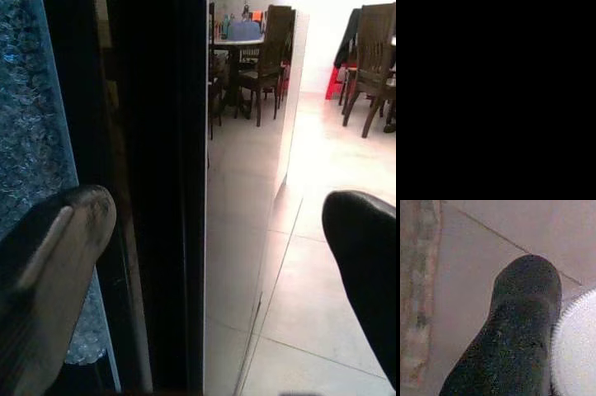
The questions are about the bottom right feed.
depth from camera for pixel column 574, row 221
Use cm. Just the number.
63
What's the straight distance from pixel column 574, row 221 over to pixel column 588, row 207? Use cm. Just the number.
3
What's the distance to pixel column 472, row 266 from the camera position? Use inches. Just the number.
29
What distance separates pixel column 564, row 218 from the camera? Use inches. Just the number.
25
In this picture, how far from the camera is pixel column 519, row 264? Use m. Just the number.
0.10
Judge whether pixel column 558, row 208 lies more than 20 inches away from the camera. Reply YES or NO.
YES
